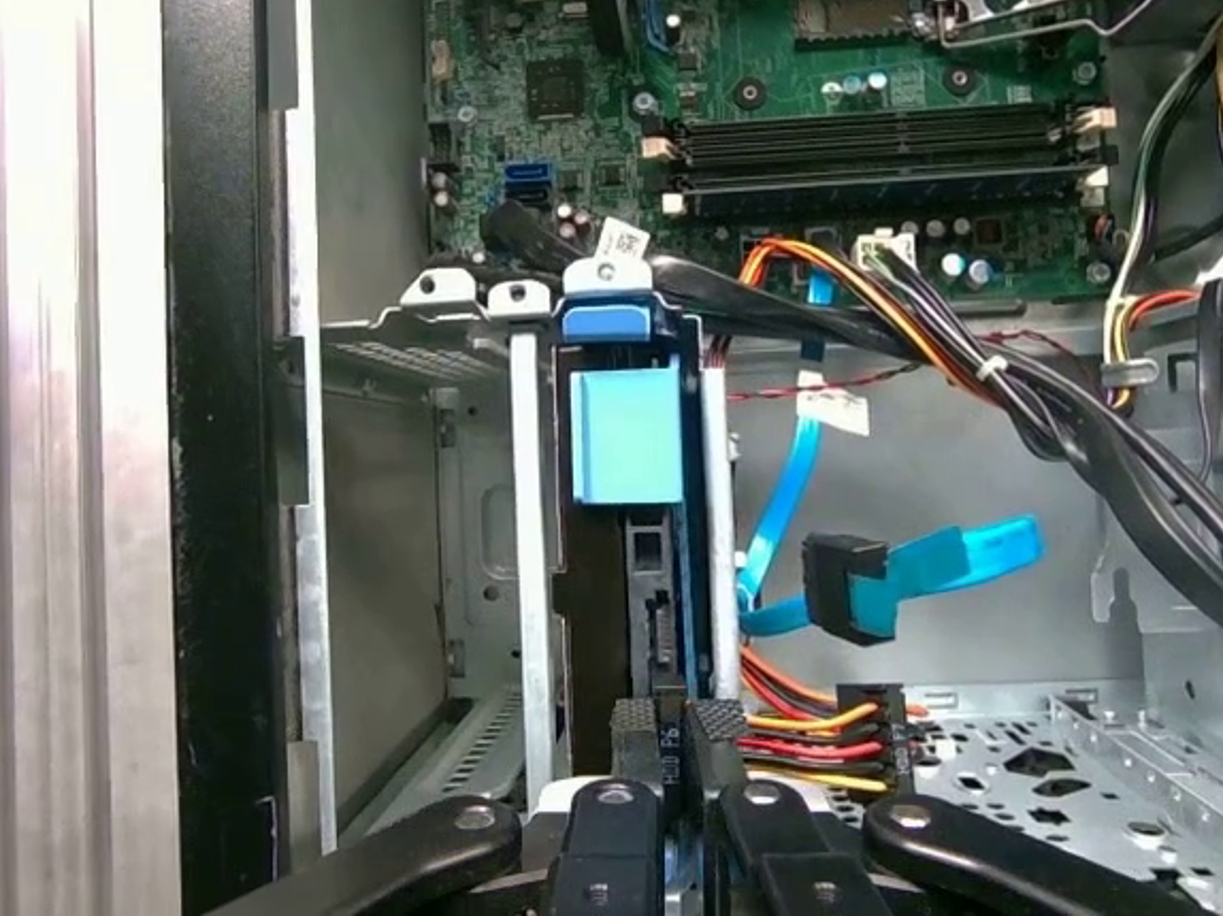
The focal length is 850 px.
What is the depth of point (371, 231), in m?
0.251
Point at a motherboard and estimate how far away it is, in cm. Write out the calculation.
Position in the image: (721, 73)
Endpoints: (427, 97), (1102, 97)
Apparent size = 1102 - 427 = 675 px
Physical size: about 24.4 cm
Depth = focal length * physical size / apparent size = 850 * 24.4 / 675 = 30.7 cm
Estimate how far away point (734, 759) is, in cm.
13.4
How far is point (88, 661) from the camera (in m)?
0.338
